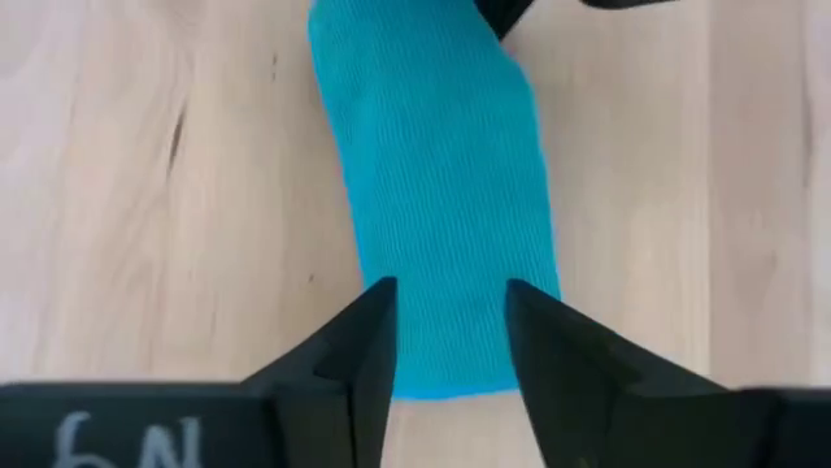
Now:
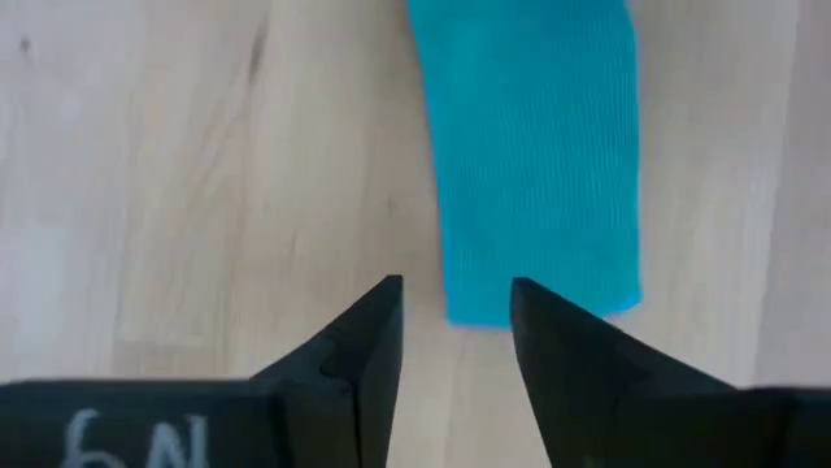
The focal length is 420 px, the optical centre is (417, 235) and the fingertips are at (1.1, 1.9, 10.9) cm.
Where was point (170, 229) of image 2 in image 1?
[88, 304]
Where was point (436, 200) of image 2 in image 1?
[357, 262]
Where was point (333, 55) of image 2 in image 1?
[253, 134]
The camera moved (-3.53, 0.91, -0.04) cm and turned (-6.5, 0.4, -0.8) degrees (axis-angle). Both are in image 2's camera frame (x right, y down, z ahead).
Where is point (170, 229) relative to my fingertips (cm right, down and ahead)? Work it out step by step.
Match in image 1: (88, 304)
Lens distortion: small
Corrected for the turn = (88, 304) rotated by (6.5, -0.4, 0.8) degrees = (86, 251)
Shift in x = 86 − 170 = -84 px
Pixels from centre = 86 − 417 = -331 px
Depth = (focal length × move right − pixels from centre × move ahead) ÷ shift = (420 × (-3.53) − (-331) × (-0.04)) ÷ (-84) = (-1482.6 − 13.24) ÷ (-84) = -1495.84 ÷ (-84) = 17.8 cm
Right of the camera = (x − centre x) × depth ÷ focal length = (170 − 417) × 17.8 ÷ 420 = -10.5 cm
Down from the camera = (y − centre y) × depth ÷ focal length = (229 − 235) × 17.8 ÷ 420 = -0.3 cm
From the fingertips = (right, down, depth) − fingertips = (-10.5, -0.3, 17.8) − (1.1, 1.9, 10.9) = (-11.6, -2.2, 6.9) cm
Would the fingertips close on that exact spot? no
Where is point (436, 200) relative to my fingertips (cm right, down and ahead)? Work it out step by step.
Match in image 1: (357, 262)
Lens distortion: small
Corrected for the turn = (357, 262) rotated by (6.5, -0.4, 0.8) degrees = (354, 213)
Shift in x = 354 − 436 = -82 px
Pixels from centre = 354 − 417 = -63 px
Depth = (focal length × move right − pixels from centre × move ahead) ÷ shift = (420 × (-3.53) − (-63) × (-0.04)) ÷ (-82) = (-1482.6 − 2.52) ÷ (-82) = -1485.12 ÷ (-82) = 18.1 cm
Right of the camera = (x − centre x) × depth ÷ focal length = (436 − 417) × 18.1 ÷ 420 = 0.8 cm
Down from the camera = (y − centre y) × depth ÷ focal length = (200 − 235) × 18.1 ÷ 420 = -1.5 cm
From the fingertips = (right, down, depth) − fingertips = (0.8, -1.5, 18.1) − (1.1, 1.9, 10.9) = (-0.3, -3.4, 7.2) cm
Would the fingertips close on that exact spot? no
